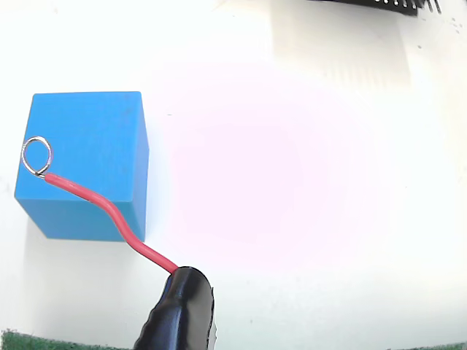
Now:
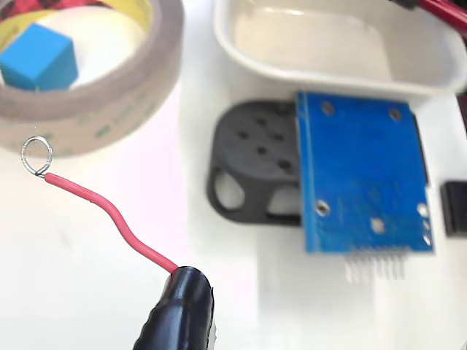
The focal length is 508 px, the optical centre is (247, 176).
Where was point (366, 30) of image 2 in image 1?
out of view
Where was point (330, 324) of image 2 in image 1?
[351, 91]
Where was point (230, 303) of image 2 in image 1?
[236, 57]
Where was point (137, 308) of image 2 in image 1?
[128, 60]
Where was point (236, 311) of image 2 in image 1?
[241, 65]
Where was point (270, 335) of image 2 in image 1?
[281, 92]
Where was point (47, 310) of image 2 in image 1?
[26, 67]
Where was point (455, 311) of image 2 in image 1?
out of view
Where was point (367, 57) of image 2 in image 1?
out of view
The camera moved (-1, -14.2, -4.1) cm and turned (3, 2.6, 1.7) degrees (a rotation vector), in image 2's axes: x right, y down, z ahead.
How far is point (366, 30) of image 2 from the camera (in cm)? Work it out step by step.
In image 1: out of view, so can't triangulate
Depth by eye ≈ 47.5 cm
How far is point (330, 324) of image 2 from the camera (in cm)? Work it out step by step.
In image 1: (351, 91)
Lens distortion: too large to triangulate
Depth by eye ≈ 33.8 cm
